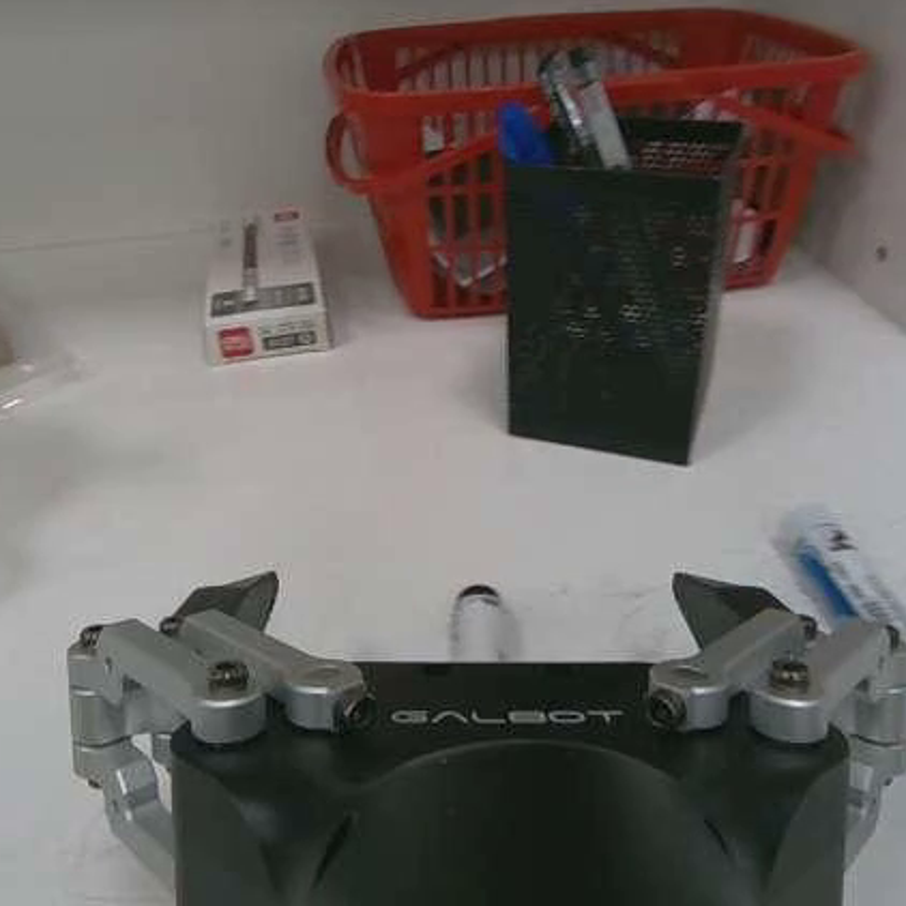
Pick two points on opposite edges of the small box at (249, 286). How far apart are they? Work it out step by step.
Real size ≈ 5.6 cm
Opposite edges: (206, 293), (319, 277)
Size in the image = √((319 - 206)² + (293 - 277)²) = 114 px
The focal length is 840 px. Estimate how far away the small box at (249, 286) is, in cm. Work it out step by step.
Depth = focal length × real size / size in the image = 840 × 5.6 / 114 = 41.3 cm
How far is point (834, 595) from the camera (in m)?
0.241
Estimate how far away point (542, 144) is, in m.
0.279
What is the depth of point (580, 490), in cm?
30.5
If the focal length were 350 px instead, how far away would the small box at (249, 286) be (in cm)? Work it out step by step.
Depth = focal length × real size / size in the image = 350 × 5.6 / 114 = 17.2 cm
